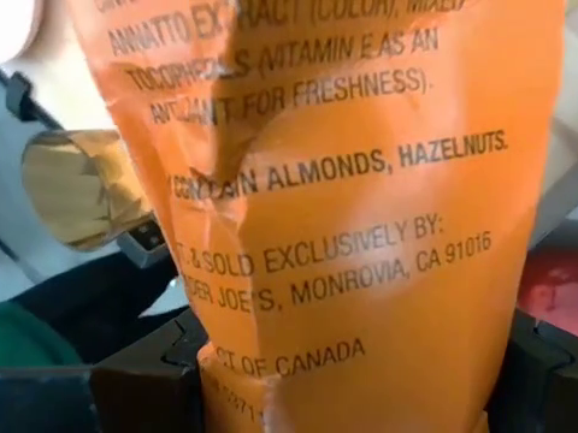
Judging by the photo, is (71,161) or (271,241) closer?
(271,241)

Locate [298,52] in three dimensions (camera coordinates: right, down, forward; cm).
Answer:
(0.1, -1.9, 4.5)

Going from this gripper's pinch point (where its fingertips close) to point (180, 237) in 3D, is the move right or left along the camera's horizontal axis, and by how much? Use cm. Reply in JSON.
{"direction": "left", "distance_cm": 3.2}

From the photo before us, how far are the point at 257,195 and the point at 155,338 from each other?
37mm

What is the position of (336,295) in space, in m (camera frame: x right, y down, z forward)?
(0.006, 0.011, 0.052)

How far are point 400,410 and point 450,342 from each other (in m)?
0.013

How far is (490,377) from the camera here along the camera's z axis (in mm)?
63

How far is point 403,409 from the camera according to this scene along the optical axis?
5.7cm

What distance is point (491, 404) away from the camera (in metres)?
0.073

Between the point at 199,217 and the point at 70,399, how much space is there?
0.024m

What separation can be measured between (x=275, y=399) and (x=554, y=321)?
10.37 inches

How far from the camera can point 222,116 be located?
46mm

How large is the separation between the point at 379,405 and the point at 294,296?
2.2 cm

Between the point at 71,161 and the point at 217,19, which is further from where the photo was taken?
the point at 71,161

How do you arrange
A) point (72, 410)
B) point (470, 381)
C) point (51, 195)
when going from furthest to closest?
point (51, 195)
point (470, 381)
point (72, 410)

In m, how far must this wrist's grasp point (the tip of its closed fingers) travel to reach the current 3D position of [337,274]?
0.059

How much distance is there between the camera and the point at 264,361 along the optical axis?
0.172 feet

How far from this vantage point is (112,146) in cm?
30.7

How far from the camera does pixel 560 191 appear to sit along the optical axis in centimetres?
27.1

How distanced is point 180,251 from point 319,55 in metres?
0.033

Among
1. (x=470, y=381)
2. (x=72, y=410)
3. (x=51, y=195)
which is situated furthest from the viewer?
(x=51, y=195)

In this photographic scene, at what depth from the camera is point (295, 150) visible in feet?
0.156

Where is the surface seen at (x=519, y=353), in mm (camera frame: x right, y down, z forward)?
(40, 24, 65)

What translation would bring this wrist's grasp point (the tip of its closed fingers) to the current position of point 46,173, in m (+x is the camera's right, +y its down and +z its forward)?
(-0.204, -0.052, 0.202)

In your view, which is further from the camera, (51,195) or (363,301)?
(51,195)

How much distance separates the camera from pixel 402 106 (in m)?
0.049

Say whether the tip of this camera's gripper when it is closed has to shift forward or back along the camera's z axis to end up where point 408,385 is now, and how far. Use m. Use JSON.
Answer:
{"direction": "back", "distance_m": 0.051}
